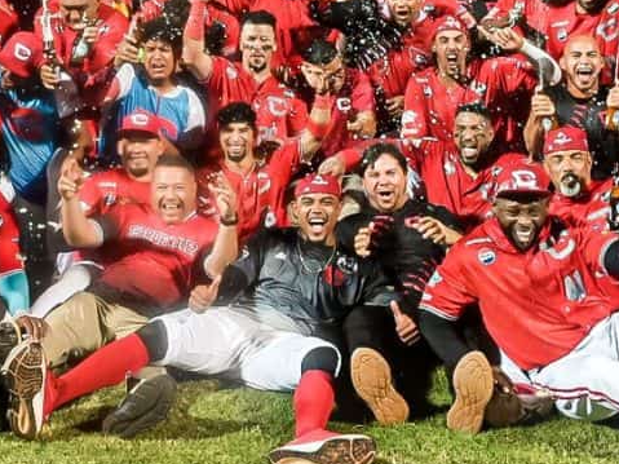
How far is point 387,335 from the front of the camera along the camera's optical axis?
16.8 ft

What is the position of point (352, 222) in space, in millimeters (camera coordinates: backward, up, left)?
(-5384, 45, -204)

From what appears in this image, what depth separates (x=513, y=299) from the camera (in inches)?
195

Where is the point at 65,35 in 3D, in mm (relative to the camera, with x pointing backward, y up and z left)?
(-6794, 1200, 1491)

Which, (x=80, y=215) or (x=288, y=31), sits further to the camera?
(x=288, y=31)

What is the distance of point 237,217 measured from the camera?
5.28 m

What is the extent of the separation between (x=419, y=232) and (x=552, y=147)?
29.8 inches

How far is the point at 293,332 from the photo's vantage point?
16.9ft

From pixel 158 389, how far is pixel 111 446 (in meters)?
0.30

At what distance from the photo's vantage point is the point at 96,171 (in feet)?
19.9

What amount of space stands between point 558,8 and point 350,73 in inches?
54.0

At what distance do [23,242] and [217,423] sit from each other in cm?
217

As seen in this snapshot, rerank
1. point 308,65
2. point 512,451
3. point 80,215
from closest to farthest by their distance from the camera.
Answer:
point 512,451 → point 80,215 → point 308,65

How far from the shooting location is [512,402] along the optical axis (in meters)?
4.77

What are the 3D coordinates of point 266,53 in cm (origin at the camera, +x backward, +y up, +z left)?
(-650, 104, 25)

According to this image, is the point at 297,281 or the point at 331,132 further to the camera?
the point at 331,132

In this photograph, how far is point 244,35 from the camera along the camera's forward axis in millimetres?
6496

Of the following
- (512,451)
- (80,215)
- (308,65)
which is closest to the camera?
(512,451)

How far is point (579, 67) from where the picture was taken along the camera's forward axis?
6.00 meters

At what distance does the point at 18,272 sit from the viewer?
580 centimetres

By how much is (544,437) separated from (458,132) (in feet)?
5.98

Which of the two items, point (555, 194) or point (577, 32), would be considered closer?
point (555, 194)

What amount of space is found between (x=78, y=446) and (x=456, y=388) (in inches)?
61.7
